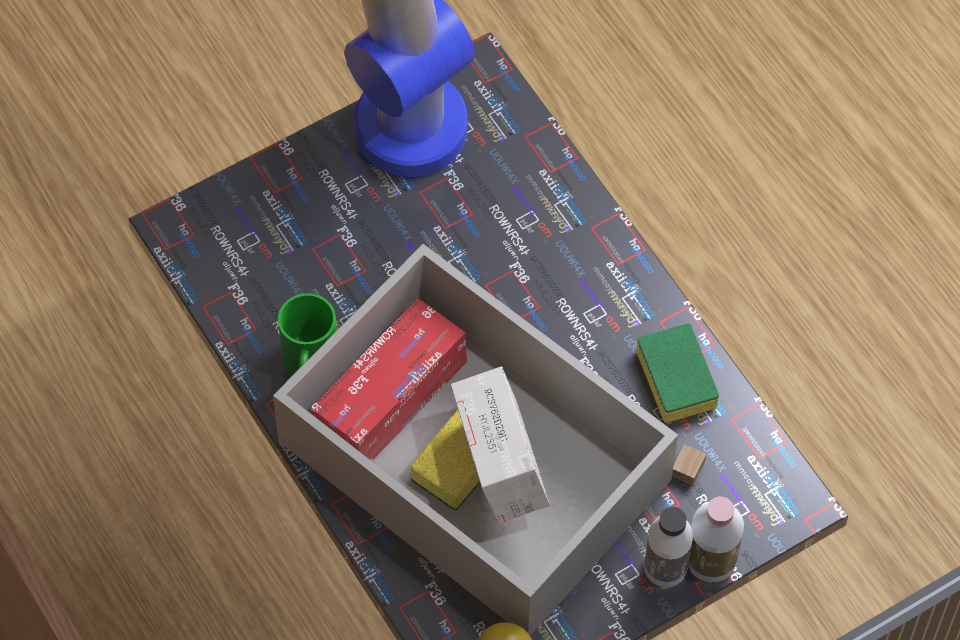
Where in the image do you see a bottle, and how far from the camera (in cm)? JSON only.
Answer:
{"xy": [668, 548], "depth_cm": 339.2}

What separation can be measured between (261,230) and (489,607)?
0.564 metres

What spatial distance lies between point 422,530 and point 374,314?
268 millimetres

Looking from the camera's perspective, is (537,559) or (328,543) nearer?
(537,559)

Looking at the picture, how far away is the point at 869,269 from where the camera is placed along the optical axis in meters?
4.612

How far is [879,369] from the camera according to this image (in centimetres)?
453.3

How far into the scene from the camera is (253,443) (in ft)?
14.656

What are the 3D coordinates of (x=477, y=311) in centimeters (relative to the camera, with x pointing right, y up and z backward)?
(-0.3, 1.0, -355.3)

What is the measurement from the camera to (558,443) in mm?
3559

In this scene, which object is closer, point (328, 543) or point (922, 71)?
point (328, 543)

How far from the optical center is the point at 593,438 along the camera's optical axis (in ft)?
11.689

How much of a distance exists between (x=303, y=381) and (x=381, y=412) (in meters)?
0.097

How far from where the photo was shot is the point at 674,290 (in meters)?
3.660

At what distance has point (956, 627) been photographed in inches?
116.56

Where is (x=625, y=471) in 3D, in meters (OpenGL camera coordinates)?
(0.169, -0.176, -3.543)

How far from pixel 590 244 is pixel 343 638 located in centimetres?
89.9

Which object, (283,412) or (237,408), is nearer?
(283,412)

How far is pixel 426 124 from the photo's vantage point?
368.4 cm
